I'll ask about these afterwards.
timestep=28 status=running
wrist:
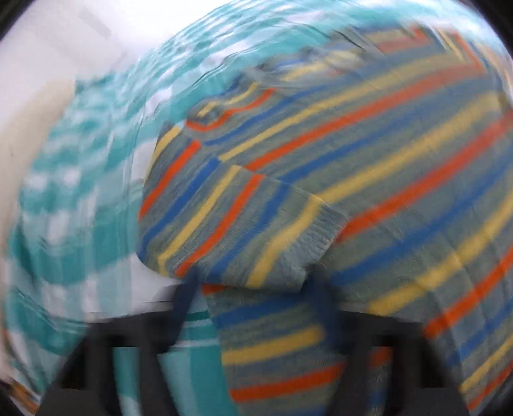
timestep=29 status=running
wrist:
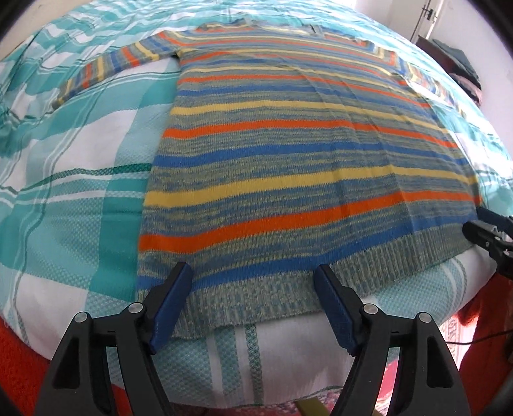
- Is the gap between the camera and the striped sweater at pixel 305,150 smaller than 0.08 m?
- No
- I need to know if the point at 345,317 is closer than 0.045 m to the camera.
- No
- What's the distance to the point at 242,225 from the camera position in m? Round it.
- 0.11 m
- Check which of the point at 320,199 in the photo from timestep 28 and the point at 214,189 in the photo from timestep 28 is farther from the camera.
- The point at 214,189 in the photo from timestep 28
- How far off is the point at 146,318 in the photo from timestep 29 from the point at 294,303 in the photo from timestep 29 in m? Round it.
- 0.07 m
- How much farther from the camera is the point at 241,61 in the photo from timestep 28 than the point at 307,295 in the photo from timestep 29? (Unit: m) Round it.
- 0.11 m
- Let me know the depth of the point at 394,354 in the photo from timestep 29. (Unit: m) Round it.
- 0.08 m
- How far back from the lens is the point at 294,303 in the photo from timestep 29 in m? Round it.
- 0.09 m
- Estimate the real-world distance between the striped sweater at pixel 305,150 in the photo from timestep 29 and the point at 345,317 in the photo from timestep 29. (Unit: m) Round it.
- 0.11 m
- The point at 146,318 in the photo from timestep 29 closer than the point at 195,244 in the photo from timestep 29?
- Yes
